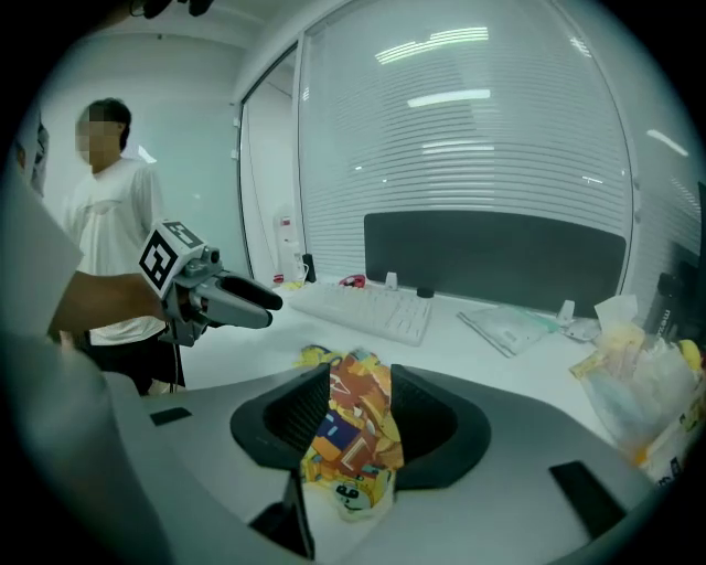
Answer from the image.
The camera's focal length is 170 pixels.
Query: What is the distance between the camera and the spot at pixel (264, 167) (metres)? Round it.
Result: ~1.37 m
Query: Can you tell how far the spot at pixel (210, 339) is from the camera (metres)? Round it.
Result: ~0.32 m
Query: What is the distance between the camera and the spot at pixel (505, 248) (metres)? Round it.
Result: ~0.33 m
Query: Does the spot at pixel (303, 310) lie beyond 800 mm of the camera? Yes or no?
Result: no
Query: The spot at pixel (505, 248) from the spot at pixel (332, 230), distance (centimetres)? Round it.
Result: ~62 cm
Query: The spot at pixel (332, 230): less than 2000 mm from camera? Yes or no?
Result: yes
